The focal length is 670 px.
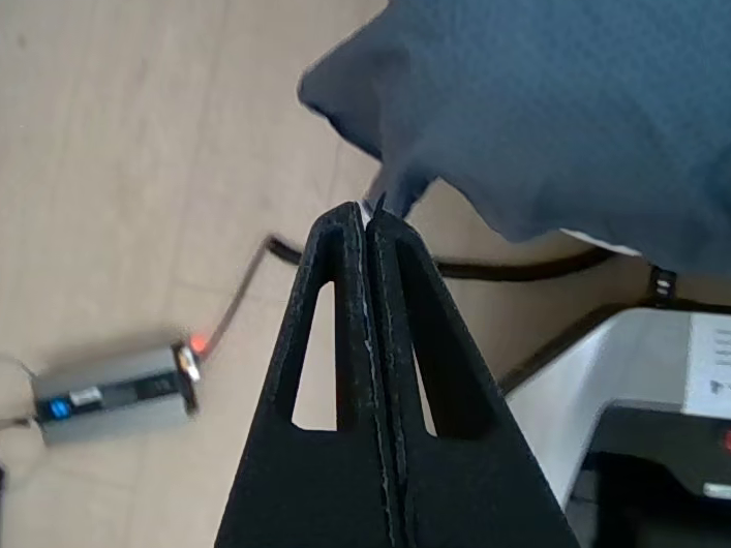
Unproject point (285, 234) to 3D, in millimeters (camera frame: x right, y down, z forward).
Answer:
(-122, -60, 990)

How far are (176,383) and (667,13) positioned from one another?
0.811 metres

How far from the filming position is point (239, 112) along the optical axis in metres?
0.997

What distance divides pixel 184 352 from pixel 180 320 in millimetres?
49

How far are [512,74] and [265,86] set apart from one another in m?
0.670

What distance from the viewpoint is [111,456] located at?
1.002m

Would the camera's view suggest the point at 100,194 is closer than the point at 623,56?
No

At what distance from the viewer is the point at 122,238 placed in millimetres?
1004

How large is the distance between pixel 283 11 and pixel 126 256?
44.6cm

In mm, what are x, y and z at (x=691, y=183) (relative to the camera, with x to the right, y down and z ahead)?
(198, -56, 426)

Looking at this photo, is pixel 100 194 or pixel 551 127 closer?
pixel 551 127

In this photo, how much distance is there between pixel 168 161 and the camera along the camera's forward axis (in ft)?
3.287

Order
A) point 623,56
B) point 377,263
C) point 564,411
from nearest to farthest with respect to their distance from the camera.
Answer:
1. point 377,263
2. point 623,56
3. point 564,411

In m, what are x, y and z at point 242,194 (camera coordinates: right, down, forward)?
(-0.189, -0.120, 0.996)

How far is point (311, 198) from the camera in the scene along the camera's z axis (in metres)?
0.990

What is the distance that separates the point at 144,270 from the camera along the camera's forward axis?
1.002 m

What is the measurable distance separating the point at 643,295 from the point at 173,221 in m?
0.667

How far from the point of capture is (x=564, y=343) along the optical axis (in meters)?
0.787

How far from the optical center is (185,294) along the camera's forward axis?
3.277 ft

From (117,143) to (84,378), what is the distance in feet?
1.203

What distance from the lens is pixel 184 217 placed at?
1.000m

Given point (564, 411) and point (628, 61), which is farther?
point (564, 411)

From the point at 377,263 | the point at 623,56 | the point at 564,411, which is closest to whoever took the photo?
the point at 377,263
